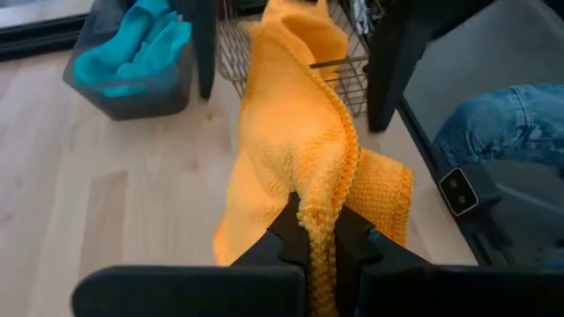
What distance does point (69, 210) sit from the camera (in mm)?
348

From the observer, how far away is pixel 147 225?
1.087 feet

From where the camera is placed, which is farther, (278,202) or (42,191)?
(42,191)

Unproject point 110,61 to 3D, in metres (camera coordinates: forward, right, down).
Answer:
(0.378, -0.232, -0.134)

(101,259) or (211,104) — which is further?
(211,104)

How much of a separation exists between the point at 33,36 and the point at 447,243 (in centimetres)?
73.1

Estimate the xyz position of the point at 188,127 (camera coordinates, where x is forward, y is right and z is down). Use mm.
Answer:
(401, -135, -48)

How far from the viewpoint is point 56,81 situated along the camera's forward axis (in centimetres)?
46.7

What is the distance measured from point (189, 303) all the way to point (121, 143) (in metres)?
0.42

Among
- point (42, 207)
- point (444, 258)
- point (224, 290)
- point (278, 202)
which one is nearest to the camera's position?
point (224, 290)

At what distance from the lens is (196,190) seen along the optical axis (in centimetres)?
35.0

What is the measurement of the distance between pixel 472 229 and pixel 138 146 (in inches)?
16.46

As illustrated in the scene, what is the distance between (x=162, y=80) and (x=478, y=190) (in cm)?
37.7

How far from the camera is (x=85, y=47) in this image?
0.38 metres

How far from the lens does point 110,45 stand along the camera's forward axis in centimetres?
38.4

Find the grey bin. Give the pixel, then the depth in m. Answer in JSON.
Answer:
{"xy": [133, 98], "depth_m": 0.375}

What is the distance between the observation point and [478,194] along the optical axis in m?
0.27

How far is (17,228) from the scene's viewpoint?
13.44 inches
